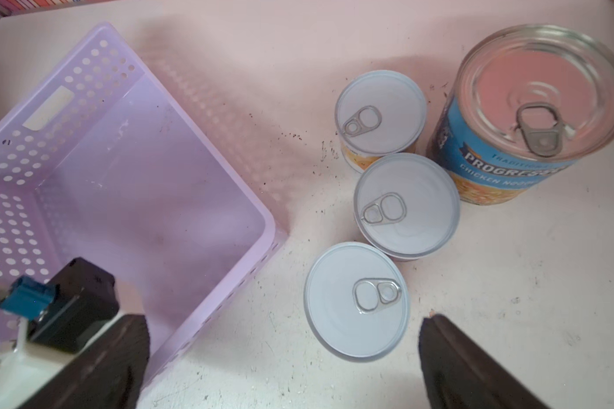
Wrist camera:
Give the distance from the end effector fingertips to the taller blue-label can @ (528, 117).
185 mm
fingertips to the small pull-tab can @ (362, 301) under 180 mm? Answer yes or no.
yes
Tell me the gap between the fingertips and the lavender basket @ (137, 176).
344 mm
